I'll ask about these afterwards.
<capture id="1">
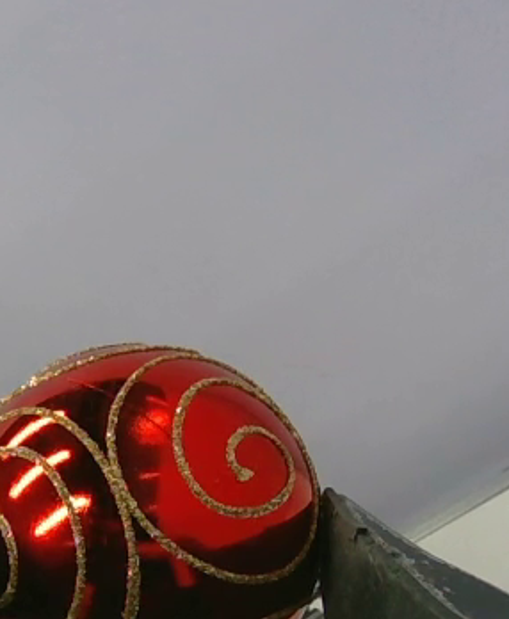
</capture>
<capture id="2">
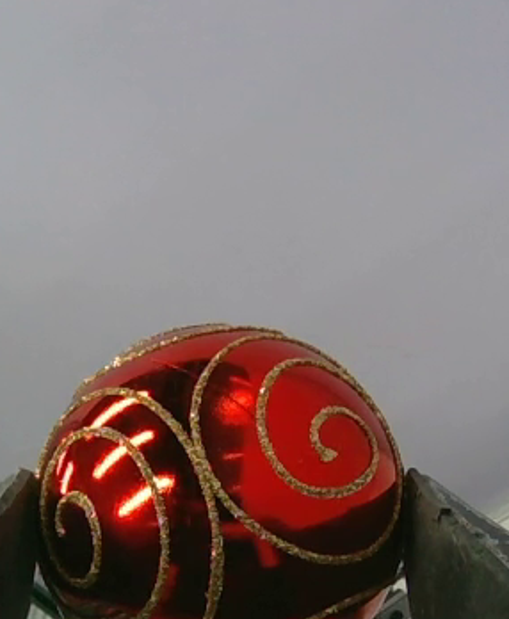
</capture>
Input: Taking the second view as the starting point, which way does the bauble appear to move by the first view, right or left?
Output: left
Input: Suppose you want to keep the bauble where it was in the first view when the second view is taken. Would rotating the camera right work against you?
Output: no
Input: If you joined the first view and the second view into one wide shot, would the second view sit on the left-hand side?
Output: yes
